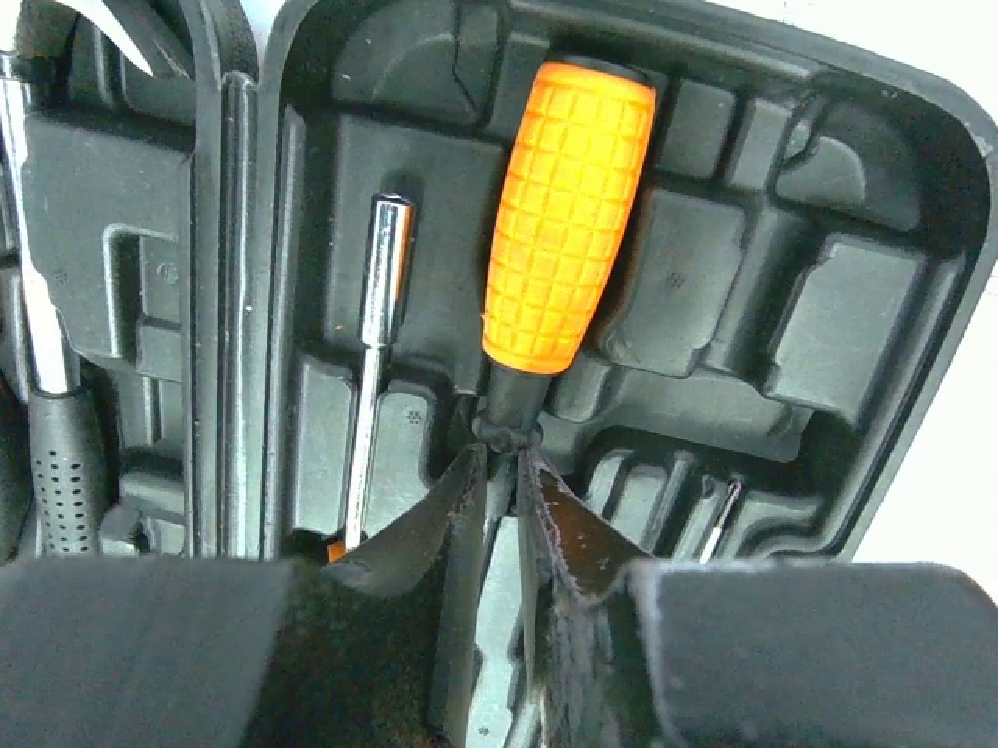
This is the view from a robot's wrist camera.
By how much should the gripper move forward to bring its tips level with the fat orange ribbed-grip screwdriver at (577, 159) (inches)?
approx. 1.0 in
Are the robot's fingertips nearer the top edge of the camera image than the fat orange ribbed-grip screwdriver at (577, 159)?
no
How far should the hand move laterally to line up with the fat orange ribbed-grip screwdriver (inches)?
0.6 in right
